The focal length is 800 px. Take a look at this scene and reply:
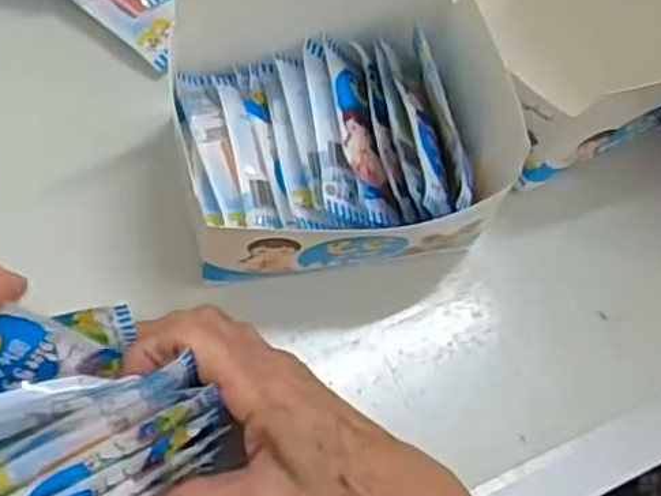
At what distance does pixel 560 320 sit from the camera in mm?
423

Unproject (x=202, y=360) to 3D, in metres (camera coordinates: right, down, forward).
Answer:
(-0.051, 0.044, 0.319)

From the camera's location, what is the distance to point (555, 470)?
38.9cm

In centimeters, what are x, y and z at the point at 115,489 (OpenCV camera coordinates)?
(-8.2, 9.1, 30.7)

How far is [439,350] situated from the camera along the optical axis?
1.330ft

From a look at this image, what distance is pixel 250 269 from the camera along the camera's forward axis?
1.239 feet

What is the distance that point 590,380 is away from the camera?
1.356ft

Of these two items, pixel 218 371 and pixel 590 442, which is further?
pixel 590 442

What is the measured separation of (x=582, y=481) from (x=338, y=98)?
0.676 feet

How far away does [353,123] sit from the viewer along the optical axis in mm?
394

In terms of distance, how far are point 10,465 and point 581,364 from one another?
0.879ft

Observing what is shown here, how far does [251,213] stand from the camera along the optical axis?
1.232ft

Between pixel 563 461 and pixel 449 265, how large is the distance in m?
0.105

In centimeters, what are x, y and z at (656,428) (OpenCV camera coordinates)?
(14.7, 8.1, 40.5)

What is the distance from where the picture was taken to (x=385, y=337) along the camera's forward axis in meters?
0.405

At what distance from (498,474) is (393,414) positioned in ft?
0.170

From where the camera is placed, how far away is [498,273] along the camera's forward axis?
0.426 meters

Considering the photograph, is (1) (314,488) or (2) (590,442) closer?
(1) (314,488)

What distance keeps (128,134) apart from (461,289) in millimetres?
196

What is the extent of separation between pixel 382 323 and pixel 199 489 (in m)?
0.130
